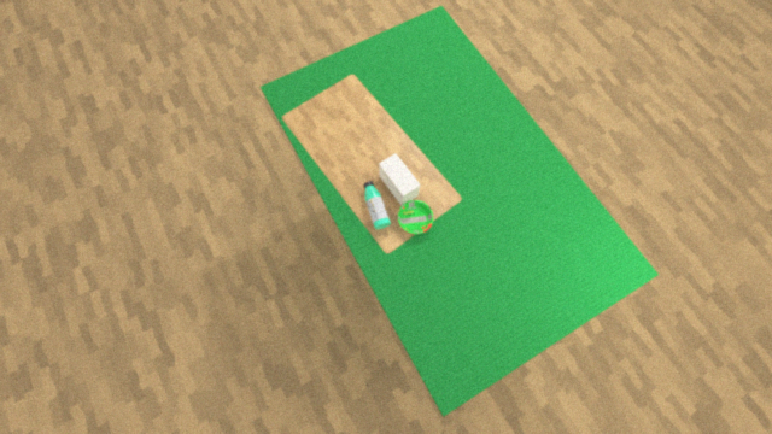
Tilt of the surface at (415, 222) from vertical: 89°
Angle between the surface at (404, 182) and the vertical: 89°
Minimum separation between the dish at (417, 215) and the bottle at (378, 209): 2.2 cm
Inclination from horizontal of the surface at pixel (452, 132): 0°
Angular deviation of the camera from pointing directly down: 19°
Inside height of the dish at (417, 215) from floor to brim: 1.9 cm
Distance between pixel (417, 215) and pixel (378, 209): 11.7 cm
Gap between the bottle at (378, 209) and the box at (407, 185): 3.1 cm
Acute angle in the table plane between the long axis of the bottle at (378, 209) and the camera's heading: 19°
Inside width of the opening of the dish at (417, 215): 8.9 cm
